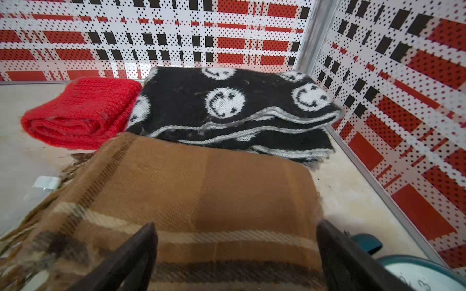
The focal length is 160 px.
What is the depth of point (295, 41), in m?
0.427
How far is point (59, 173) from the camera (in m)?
0.213
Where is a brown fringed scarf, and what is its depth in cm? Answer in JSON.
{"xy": [232, 206], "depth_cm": 14.8}
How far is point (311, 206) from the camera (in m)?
0.148
